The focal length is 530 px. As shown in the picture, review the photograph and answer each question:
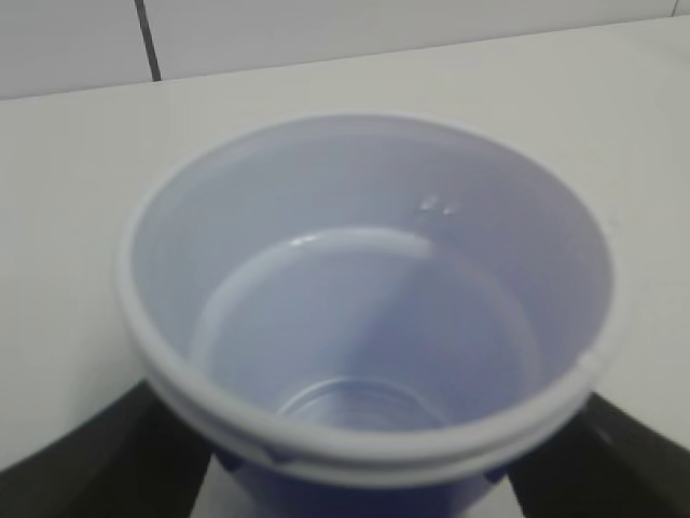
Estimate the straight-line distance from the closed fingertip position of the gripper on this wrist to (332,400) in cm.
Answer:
2.4

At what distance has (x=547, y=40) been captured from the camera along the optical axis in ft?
1.252

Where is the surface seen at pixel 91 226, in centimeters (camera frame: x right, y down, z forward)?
(-10.2, -0.6, 21.6)

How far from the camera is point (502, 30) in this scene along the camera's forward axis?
0.384 meters

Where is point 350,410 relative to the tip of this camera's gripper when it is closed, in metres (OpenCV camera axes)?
(-0.001, 0.013, 0.020)

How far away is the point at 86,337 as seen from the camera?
17.2 centimetres

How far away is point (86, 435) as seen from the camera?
8.1 centimetres

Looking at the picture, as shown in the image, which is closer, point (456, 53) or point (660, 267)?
point (660, 267)

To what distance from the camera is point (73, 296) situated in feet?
0.609

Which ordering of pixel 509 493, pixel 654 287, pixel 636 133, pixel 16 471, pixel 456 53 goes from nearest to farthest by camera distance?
pixel 16 471 → pixel 509 493 → pixel 654 287 → pixel 636 133 → pixel 456 53

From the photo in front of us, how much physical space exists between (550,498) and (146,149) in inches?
9.17

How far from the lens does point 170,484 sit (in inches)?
3.72

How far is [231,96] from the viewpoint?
30.9 cm

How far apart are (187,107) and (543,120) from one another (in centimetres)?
19.6

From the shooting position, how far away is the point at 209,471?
0.138 m

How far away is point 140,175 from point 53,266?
0.207 feet

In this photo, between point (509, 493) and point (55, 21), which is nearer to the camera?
point (509, 493)

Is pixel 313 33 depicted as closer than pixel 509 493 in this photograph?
No

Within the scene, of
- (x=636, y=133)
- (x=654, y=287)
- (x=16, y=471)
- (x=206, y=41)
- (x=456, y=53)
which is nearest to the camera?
(x=16, y=471)

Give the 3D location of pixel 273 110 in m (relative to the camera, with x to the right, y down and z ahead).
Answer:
(-0.040, -0.073, 0.296)

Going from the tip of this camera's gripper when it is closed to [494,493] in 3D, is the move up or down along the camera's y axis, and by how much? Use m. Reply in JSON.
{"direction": "down", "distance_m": 0.032}

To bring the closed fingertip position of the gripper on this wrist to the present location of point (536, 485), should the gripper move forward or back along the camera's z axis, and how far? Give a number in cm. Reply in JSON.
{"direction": "back", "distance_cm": 2.2}

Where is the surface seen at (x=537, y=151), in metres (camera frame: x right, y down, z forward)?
(0.095, -0.044, 0.263)

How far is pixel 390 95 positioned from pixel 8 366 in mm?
233

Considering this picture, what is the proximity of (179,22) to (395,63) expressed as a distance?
0.442ft

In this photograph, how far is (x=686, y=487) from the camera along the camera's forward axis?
0.216 ft

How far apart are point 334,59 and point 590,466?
317 millimetres
